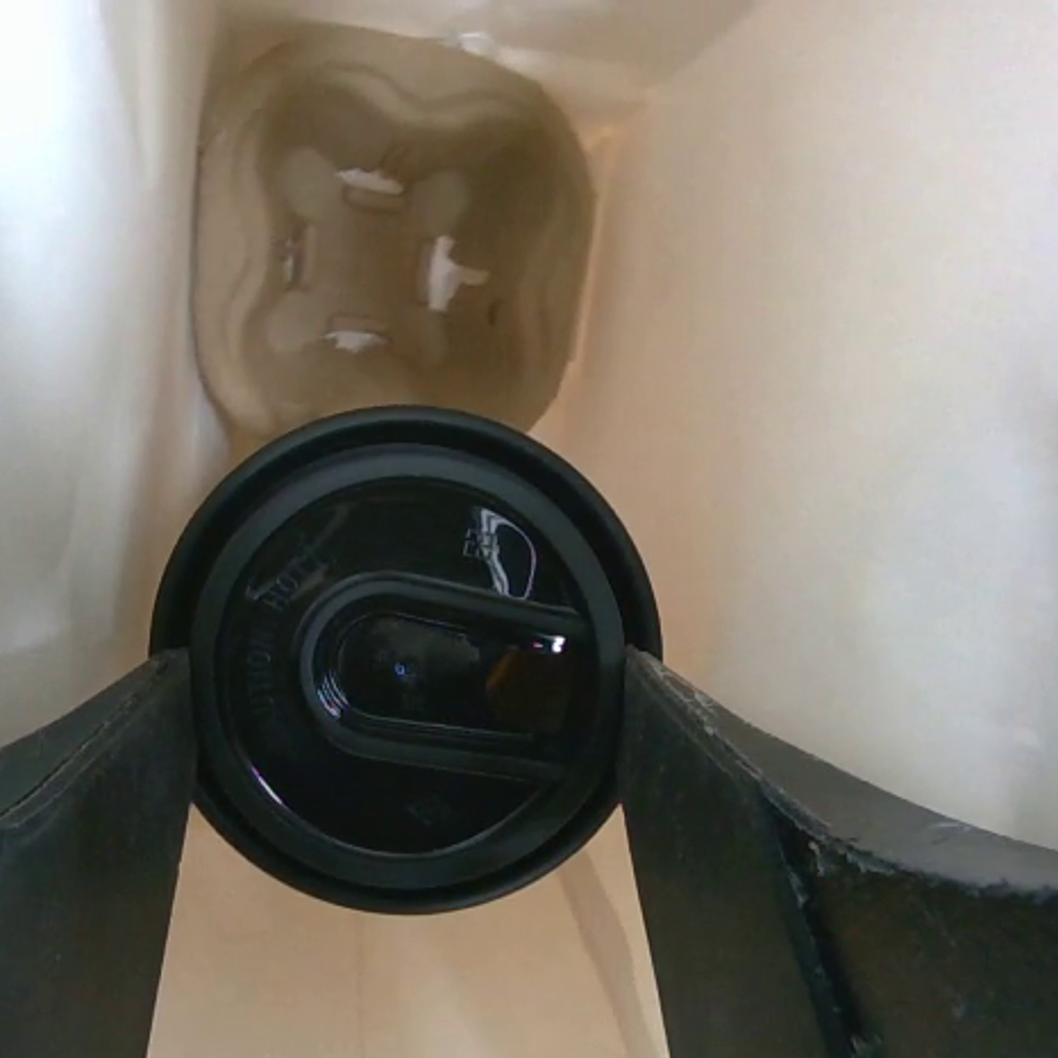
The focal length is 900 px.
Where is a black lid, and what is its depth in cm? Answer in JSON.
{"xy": [405, 600], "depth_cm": 14.6}
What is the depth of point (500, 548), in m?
0.150
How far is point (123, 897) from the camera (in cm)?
10.0
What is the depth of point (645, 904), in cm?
11.9
